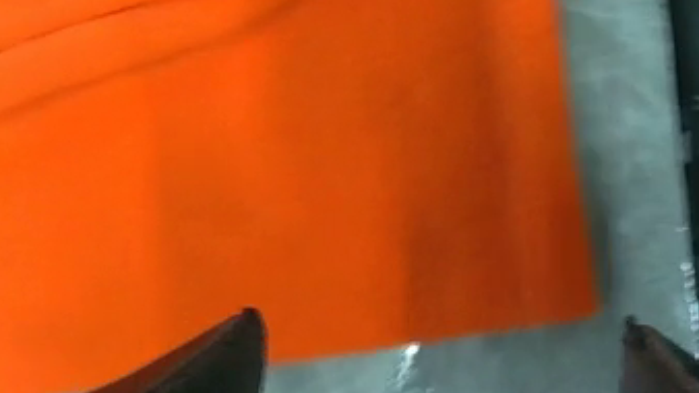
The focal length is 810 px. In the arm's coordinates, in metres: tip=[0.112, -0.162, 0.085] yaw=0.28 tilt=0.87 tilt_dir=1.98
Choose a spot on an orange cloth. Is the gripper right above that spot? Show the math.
Orange cloth: at (189, 114)
Where the gripper would land: (497, 300)
Offset right in the picture: about -0.091 m
Offset up in the picture: about 0.052 m
Picture right, in the arm's axes = (cos(yaw), sin(yaw)) = (cos(0.28), sin(0.28)) = (0.961, 0.276)
Picture up, in the arm's axes = (-sin(yaw), cos(yaw)) = (-0.276, 0.961)
Move = offset right * picture right + offset up * picture up = -0.091 * (0.961, 0.276) + 0.052 * (-0.276, 0.961) = (-0.102, 0.025) m
Target = tip + move = (0.112, -0.162) + (-0.102, 0.025) = (0.010, -0.137) m
Length of the move = sqrt((-0.102)^2 + 0.025^2) = 0.105 m
Lined up (within 0.02 m)? 0.105 >= 0.02, so no
